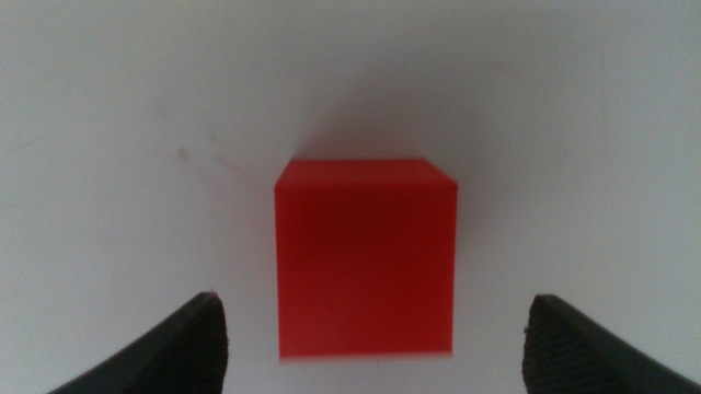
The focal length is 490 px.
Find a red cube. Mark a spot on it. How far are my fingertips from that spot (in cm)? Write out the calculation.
Where the fingertips would meet: at (373, 333), depth ≈ 11.9 cm
Red cube: at (366, 212), depth ≈ 13.0 cm
Forward = object depth - fingertip depth = 13.0 - 11.9 = 1.1 cm
Right of the fingertips ≈ -0.1 cm
Down from the fingertips ≈ -2.9 cm
Straight-line distance = √(forward² + right² + down²) = √(1.1² + (-0.1)² + (-2.9)²) = 3.1 cm
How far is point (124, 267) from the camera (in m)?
0.18
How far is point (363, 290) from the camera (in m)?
0.13
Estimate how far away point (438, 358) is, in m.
0.19
